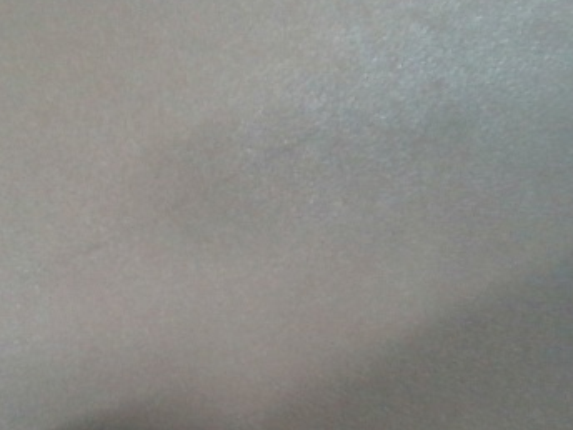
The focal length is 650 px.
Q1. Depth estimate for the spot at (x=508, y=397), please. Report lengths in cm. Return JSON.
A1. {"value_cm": 16.3}

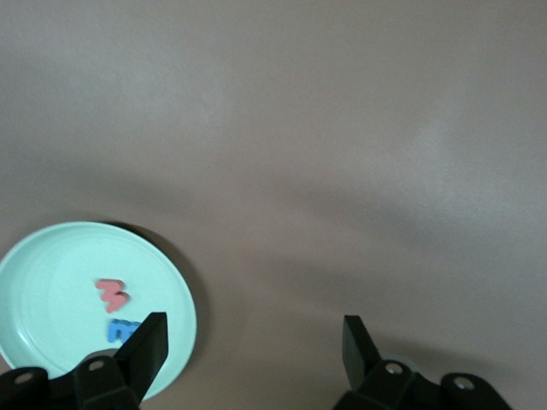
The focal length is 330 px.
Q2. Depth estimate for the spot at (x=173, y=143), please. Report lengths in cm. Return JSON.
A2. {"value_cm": 31.9}

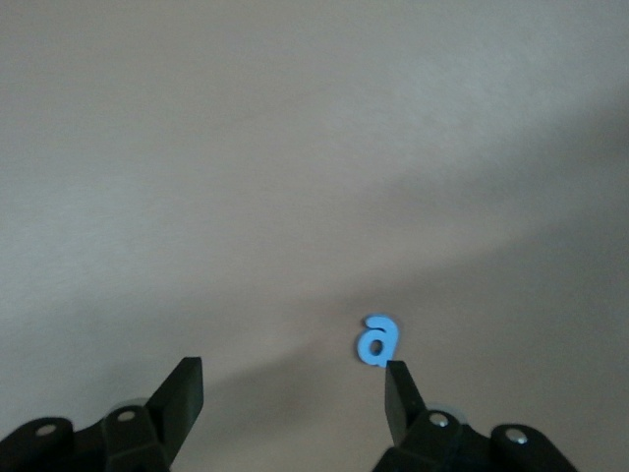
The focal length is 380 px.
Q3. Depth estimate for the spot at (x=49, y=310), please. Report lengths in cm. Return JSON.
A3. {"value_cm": 24.5}

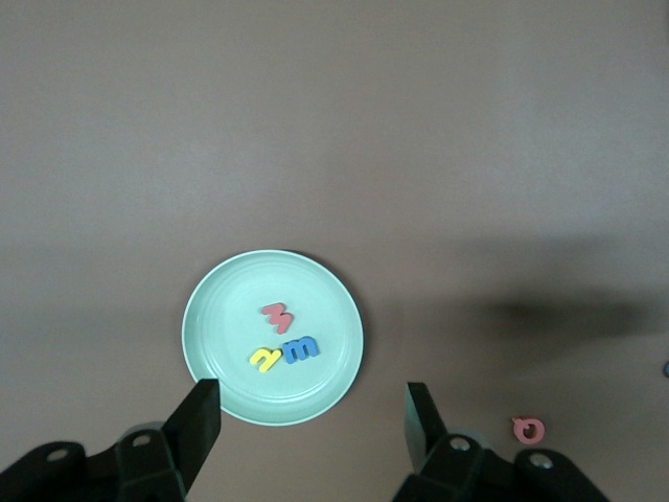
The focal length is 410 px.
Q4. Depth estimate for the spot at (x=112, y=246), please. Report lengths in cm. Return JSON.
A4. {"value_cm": 46.0}

